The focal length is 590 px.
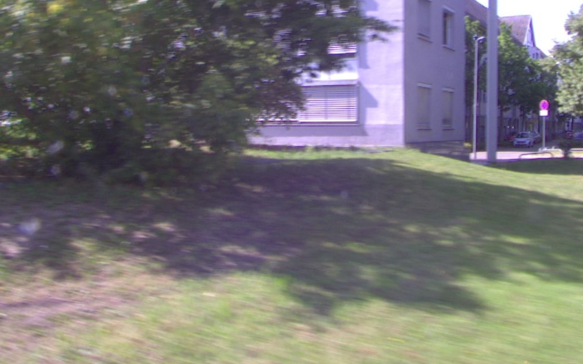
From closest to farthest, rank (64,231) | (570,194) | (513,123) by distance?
(64,231)
(570,194)
(513,123)

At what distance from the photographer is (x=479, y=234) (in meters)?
6.41

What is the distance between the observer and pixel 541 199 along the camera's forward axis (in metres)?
9.00

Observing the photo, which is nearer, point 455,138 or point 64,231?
point 64,231

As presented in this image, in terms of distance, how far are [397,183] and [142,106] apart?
157 inches

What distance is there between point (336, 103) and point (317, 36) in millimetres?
12728

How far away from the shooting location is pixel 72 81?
695cm

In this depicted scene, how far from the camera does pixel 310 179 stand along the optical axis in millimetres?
8900

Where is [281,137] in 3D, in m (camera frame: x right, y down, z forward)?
(-0.32, -1.54, 21.06)

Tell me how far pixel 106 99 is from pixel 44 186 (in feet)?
4.35

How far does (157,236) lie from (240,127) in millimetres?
1671

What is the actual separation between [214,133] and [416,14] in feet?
47.5

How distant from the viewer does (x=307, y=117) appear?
20486 mm

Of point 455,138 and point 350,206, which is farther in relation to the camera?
point 455,138

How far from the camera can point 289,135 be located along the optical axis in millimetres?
20925

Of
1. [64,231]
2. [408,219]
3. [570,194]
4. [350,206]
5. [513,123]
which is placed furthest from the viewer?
[513,123]

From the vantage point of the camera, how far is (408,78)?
63.2 feet

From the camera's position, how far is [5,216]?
6160mm

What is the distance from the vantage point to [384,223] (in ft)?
21.6

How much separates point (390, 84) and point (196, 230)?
14.2m

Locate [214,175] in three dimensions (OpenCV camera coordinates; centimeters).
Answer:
(-111, -10, 871)

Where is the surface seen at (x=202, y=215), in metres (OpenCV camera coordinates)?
(-0.96, 0.35, 6.49)
